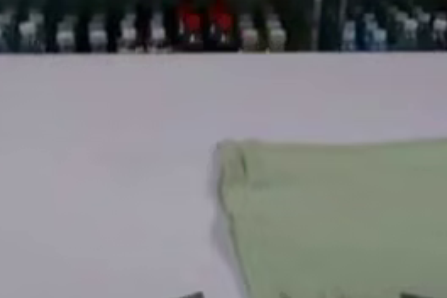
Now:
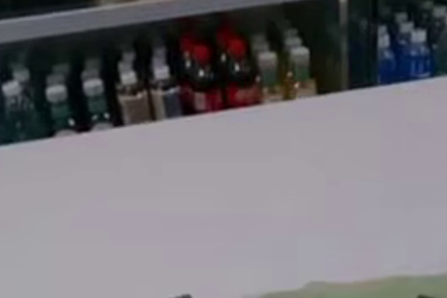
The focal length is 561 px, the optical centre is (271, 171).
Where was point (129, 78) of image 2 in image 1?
[129, 34]
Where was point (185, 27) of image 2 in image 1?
[183, 0]
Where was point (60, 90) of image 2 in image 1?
[68, 36]
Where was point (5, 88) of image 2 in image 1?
[22, 27]
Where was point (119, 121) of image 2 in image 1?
hidden
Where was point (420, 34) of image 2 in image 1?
[381, 33]
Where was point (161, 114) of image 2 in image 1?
hidden
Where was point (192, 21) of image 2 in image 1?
out of view
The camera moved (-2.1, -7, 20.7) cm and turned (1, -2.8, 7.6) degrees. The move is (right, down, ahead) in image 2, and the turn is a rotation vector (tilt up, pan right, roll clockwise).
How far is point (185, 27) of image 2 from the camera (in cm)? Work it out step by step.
Same point in image 1: (183, 0)
Lens distortion: small
Without the rotation = (183, 0) rotated by (-1, 2.8, -7.6) degrees = (190, 23)
Shift in x = 190 - 185 = 5 px, too small to triangulate
Estimated depth ~ 124.1 cm
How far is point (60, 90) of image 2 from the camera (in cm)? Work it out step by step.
Same point in image 1: (68, 36)
Lens distortion: small
Without the rotation = (68, 36) rotated by (-1, 2.8, -7.6) degrees = (84, 74)
Shift in x = 84 - 60 = 24 px
Pixels from centre = 84 - 271 = -187 px
Depth = (focal length * move right - pixels from centre * move ahead) / shift = (561 * (-2.1) - (-187) * 20.7) / 24 = (-1178.1 - (-3870.9)) / 24 = 2692.8 / 24 = 112.2 cm
